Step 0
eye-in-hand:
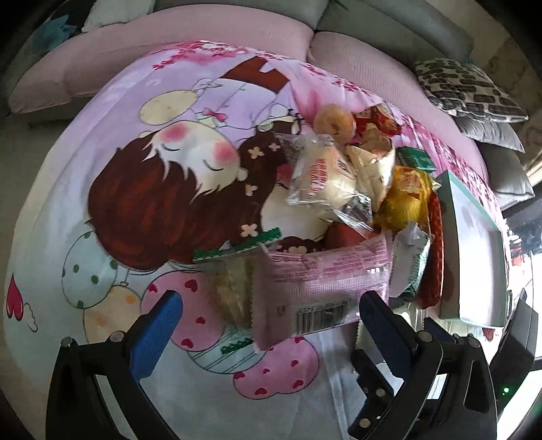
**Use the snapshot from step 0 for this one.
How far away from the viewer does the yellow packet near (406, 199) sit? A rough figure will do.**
I'd say 0.17 m.

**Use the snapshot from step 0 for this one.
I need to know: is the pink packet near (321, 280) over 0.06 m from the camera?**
yep

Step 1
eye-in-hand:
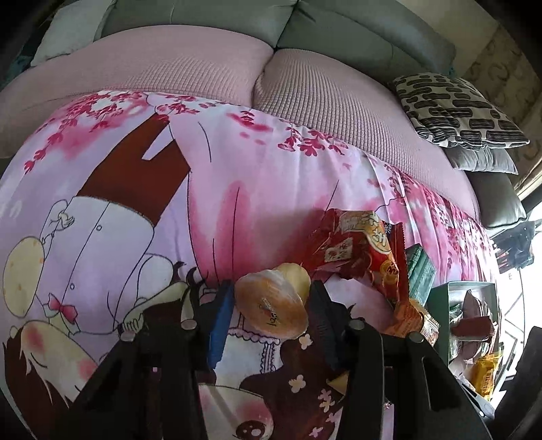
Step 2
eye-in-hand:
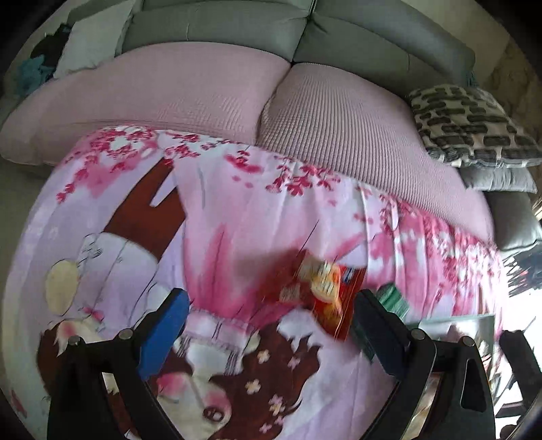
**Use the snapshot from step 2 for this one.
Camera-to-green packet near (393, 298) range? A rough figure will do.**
About 0.18 m from the camera.

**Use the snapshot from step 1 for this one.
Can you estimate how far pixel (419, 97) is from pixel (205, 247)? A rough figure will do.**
I'd say 0.62 m.

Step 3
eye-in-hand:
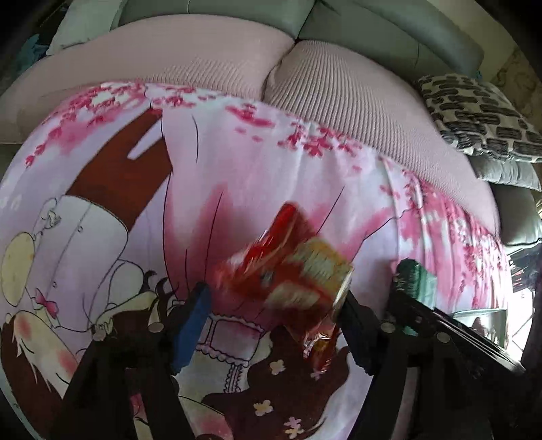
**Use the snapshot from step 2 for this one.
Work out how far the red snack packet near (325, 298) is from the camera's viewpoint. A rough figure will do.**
The camera is 0.14 m from the red snack packet near (325, 298).

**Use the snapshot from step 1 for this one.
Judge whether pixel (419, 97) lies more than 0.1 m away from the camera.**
yep

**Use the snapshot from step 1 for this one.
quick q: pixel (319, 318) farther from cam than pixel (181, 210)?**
nope

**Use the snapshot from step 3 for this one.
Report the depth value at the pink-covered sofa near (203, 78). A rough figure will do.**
About 0.22 m from the camera.

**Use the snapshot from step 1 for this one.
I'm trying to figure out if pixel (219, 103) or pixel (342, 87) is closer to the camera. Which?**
Pretty sure it's pixel (219, 103).

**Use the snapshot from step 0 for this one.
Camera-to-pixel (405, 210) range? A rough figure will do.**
Looks like 0.17 m.

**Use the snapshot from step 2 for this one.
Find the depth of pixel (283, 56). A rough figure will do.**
0.54 m, roughly.

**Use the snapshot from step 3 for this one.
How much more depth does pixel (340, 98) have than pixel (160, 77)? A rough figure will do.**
Just about 0.05 m.

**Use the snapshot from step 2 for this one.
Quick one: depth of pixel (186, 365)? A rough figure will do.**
It's 0.14 m away.

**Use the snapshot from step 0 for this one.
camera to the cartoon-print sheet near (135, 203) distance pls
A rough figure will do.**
I'd say 0.14 m.

